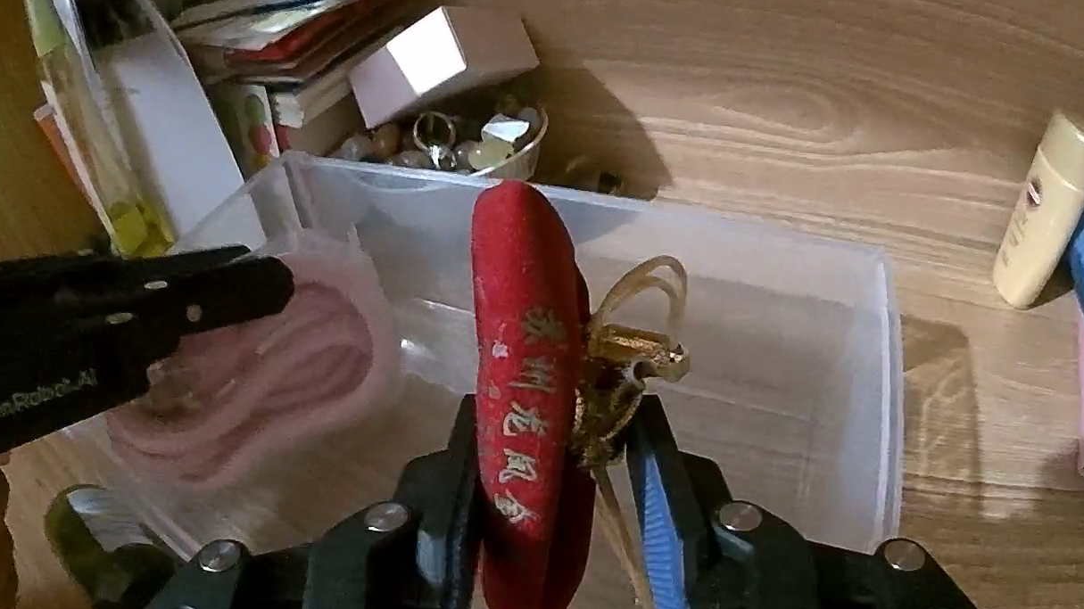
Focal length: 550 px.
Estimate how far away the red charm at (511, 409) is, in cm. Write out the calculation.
True size ≈ 1.6 cm
Edge pixels: (476, 411), (574, 408)
Apparent size = √((574 − 476)² + (411 − 408)²) = 98 px
Distance = focal length × true size / apparent size = 550 × 1.6 / 98 = 9.0 cm
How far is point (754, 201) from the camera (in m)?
0.295
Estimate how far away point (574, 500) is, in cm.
9.9
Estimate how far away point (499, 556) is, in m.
0.085
